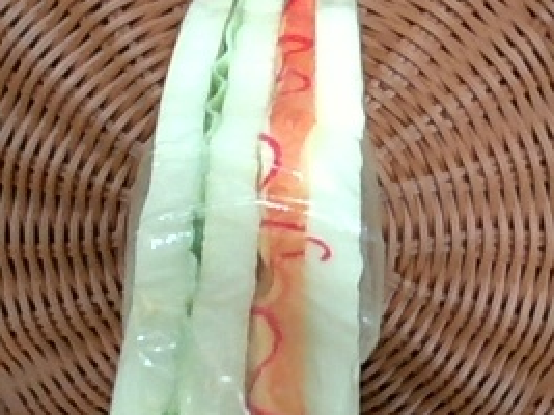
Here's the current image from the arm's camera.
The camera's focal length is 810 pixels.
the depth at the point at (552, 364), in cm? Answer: 26 cm
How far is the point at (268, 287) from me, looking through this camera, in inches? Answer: 6 in
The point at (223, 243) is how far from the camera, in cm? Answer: 17 cm
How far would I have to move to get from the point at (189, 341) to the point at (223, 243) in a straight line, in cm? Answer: 2 cm
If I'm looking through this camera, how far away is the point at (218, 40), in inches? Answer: 8 in
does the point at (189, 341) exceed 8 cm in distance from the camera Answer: yes
